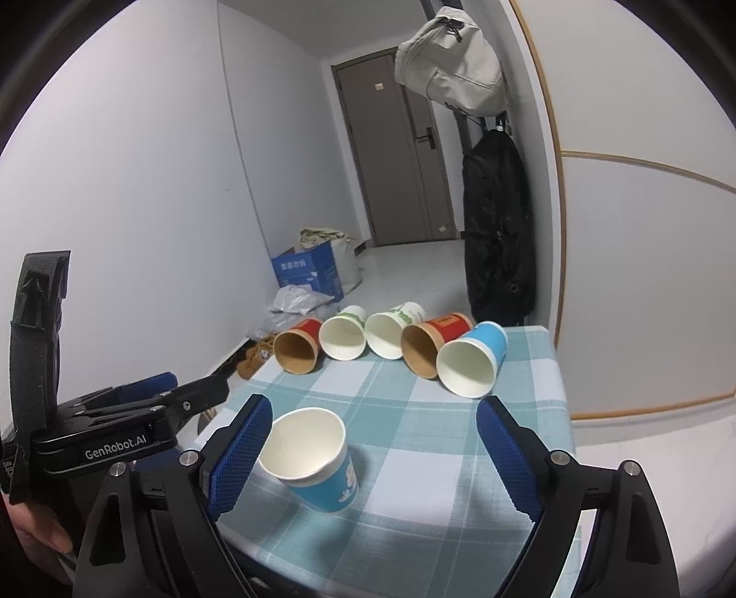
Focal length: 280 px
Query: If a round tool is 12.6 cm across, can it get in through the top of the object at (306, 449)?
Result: no
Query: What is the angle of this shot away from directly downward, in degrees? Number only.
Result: 69
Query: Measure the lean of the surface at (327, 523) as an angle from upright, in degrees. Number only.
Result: 90
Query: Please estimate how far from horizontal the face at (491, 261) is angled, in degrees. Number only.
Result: 88
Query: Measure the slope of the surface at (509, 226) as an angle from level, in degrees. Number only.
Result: 85
